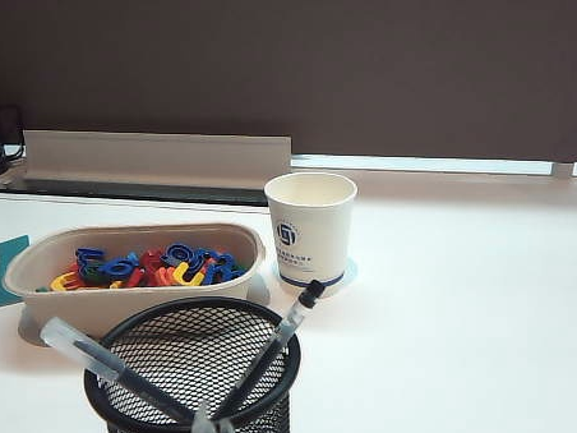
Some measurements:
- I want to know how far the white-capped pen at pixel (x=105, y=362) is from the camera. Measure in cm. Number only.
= 23.1
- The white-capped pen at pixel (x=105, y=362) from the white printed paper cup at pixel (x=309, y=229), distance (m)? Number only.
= 0.228
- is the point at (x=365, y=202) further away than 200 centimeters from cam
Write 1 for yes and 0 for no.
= 0
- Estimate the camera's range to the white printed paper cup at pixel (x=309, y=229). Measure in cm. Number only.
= 43.5
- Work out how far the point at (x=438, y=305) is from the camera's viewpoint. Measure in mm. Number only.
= 454
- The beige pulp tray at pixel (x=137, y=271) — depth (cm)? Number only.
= 45.6
